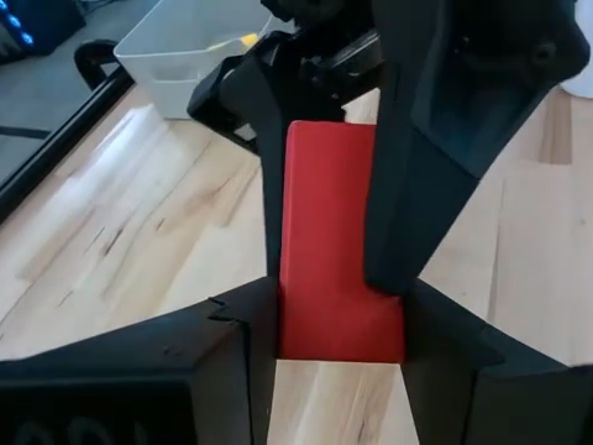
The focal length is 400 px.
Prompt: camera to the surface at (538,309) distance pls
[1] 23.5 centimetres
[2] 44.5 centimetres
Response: [1]

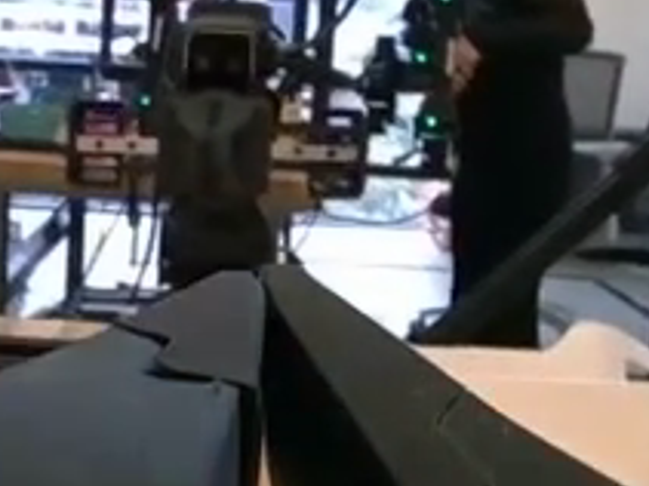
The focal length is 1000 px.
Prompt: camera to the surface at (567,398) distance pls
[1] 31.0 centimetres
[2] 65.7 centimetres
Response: [2]

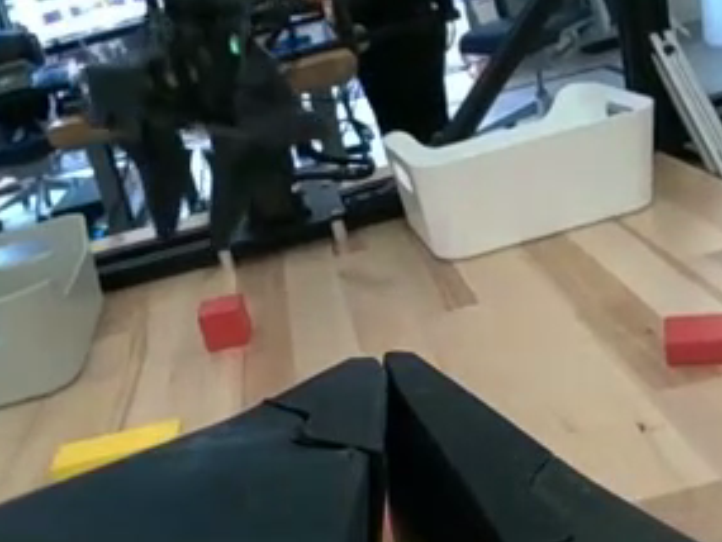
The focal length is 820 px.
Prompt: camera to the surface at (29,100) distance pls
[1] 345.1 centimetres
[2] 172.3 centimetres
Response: [1]

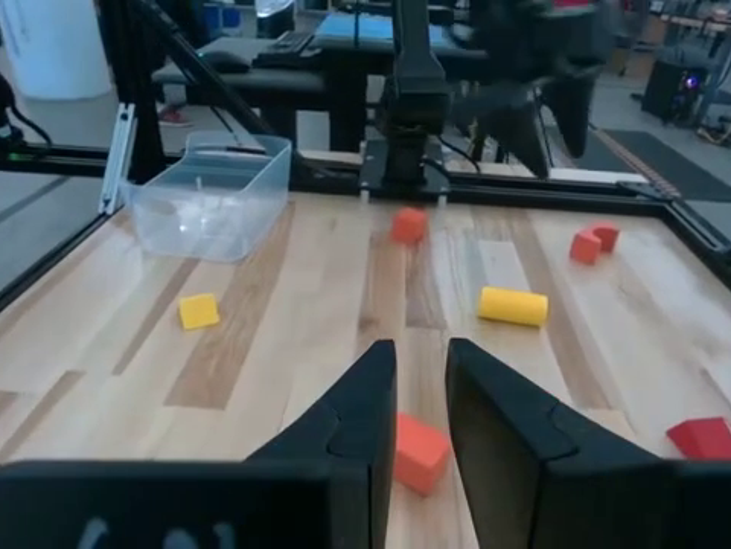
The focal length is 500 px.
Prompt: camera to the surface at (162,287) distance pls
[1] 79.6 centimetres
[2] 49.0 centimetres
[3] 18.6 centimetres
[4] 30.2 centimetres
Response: [2]

